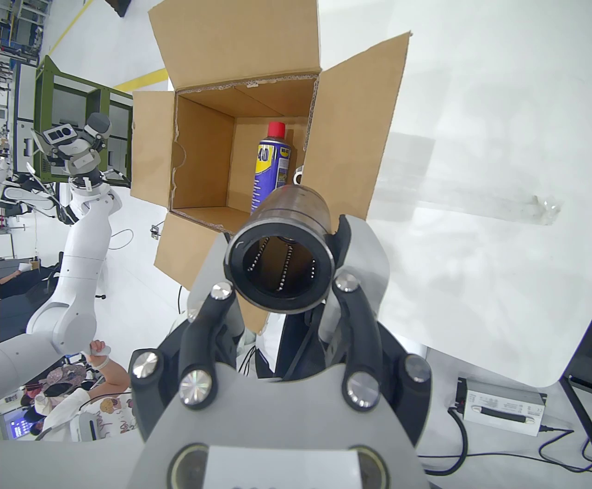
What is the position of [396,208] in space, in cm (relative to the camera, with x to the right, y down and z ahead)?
(18.9, -4.7, 37.3)

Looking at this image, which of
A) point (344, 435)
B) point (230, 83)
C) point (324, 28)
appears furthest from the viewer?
point (324, 28)

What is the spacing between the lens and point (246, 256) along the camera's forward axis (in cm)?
10.7

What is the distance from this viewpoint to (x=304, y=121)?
0.42 metres

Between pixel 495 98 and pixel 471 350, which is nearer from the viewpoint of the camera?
pixel 495 98

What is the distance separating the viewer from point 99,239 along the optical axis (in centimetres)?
52.0

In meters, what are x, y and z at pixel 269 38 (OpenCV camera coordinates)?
(-0.019, -0.237, 0.253)

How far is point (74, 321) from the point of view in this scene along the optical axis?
460 millimetres

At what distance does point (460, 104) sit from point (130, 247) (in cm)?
262.5

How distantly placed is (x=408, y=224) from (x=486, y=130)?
0.563 ft

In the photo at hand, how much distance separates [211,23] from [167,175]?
27.6cm

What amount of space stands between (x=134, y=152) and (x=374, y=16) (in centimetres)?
53.8

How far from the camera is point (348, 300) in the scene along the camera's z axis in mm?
76

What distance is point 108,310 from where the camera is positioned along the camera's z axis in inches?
101.28

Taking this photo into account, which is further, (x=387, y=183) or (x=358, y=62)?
(x=387, y=183)

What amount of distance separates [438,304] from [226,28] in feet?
1.70

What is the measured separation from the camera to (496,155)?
285 mm

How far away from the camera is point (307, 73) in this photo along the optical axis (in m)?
0.26

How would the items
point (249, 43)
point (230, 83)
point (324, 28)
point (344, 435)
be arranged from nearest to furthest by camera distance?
point (344, 435) < point (249, 43) < point (230, 83) < point (324, 28)

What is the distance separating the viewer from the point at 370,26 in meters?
0.35

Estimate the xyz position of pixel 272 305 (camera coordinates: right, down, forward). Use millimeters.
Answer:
(-7, 34, 107)

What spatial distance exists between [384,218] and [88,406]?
43.24 inches

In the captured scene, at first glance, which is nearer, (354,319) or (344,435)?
(344,435)
